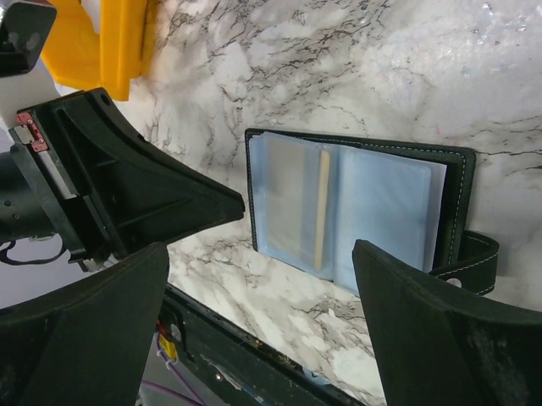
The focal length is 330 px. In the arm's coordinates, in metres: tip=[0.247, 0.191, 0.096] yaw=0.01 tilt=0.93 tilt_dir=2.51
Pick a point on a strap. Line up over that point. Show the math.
Strap: pixel (475, 270)
Spot straight below the gripper: (354, 206)
Gap right in the picture: about 0.070 m
Gap up in the picture: about -0.007 m
Picture right, in the arm's axes = (cos(yaw), sin(yaw)) = (cos(0.01), sin(0.01)) = (1.000, 0.010)
Picture up, in the arm's axes = (-sin(yaw), cos(yaw)) = (-0.010, 1.000)
Move = gap right * picture right + gap up * picture up = 0.070 * (1.000, 0.010) + (-0.007) * (-0.010, 1.000) = (0.070, -0.006) m
Goal = tip + move = (0.247, 0.191) + (0.070, -0.006) = (0.317, 0.185) m
Distance to move = sqrt(0.070^2 + (-0.006)^2) = 0.070 m
Lined up before moving (within 0.02 m)? 0.070 >= 0.02, so no
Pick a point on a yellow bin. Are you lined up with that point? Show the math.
Yellow bin: pixel (85, 59)
Spot straight below the gripper: (354, 206)
Gap right in the picture: about -0.312 m
Gap up in the picture: about 0.092 m
Picture right, in the arm's axes = (cos(yaw), sin(yaw)) = (cos(0.01), sin(0.01)) = (1.000, 0.010)
Picture up, in the arm's axes = (-sin(yaw), cos(yaw)) = (-0.010, 1.000)
Move = gap right * picture right + gap up * picture up = -0.312 * (1.000, 0.010) + 0.092 * (-0.010, 1.000) = (-0.313, 0.089) m
Goal = tip + move = (0.247, 0.191) + (-0.313, 0.089) = (-0.066, 0.280) m
Distance to move = sqrt((-0.313)^2 + 0.089^2) = 0.325 m
Lined up (within 0.02 m)? 0.325 >= 0.02, so no
